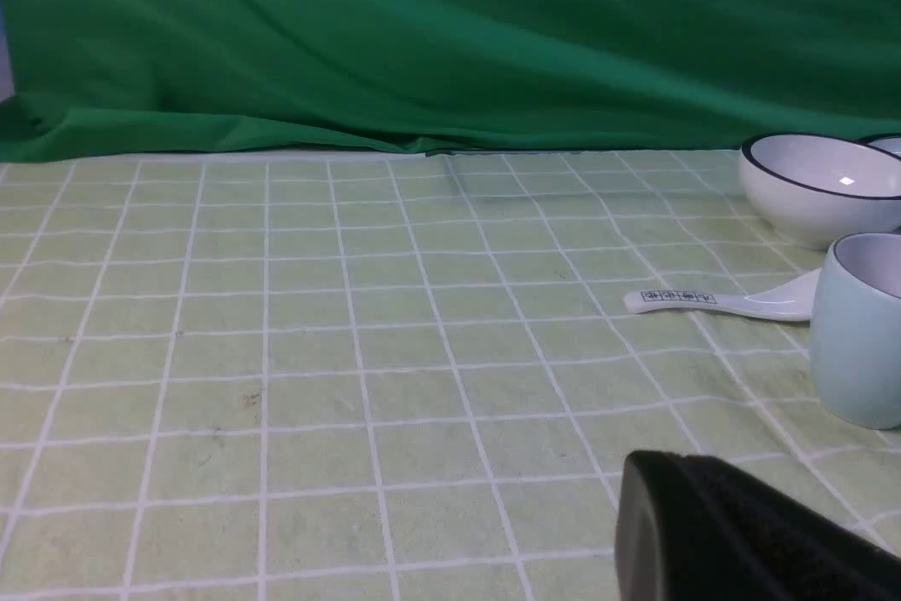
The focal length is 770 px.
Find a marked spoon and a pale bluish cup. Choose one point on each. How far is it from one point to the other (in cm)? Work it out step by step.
Marked spoon: at (721, 301), depth ~ 43.9 cm
Pale bluish cup: at (874, 328), depth ~ 33.2 cm
Difference across the image ~ 2.3 cm
Depth difference = 43.9 - 33.2 = 10.7 cm
Distance = sqrt(difference across the image**2 + depth difference**2) = sqrt(2.3**2 + 10.7**2) = 10.9 cm
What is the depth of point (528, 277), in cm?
46.8
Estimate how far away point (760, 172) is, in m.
0.492
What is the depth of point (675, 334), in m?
0.419
